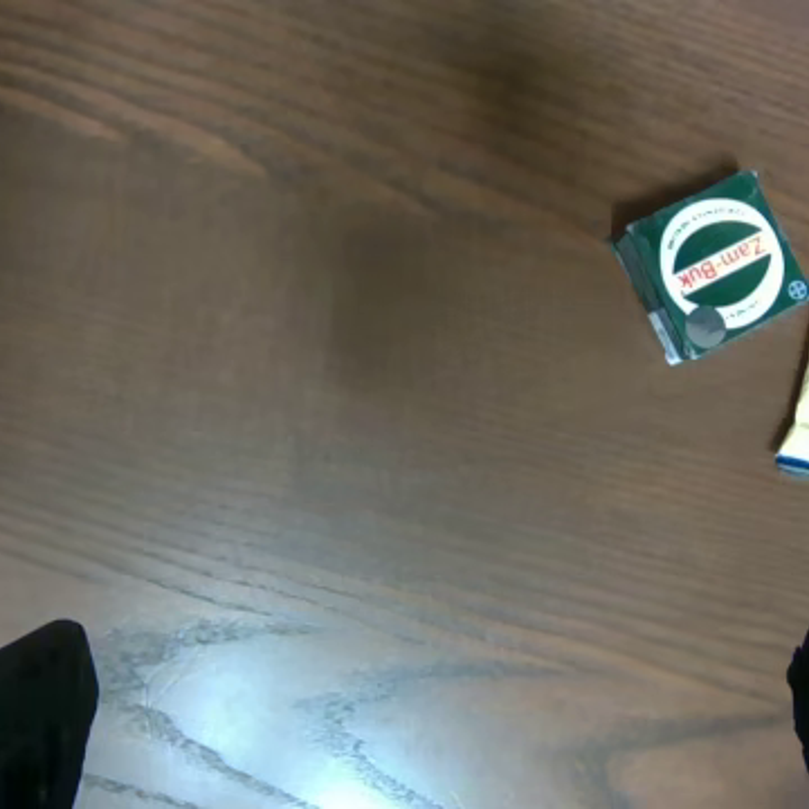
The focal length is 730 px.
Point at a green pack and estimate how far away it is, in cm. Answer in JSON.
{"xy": [704, 255], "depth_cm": 30.4}
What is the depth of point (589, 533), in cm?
31.7
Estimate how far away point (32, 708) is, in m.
0.08
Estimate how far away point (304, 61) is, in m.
0.31
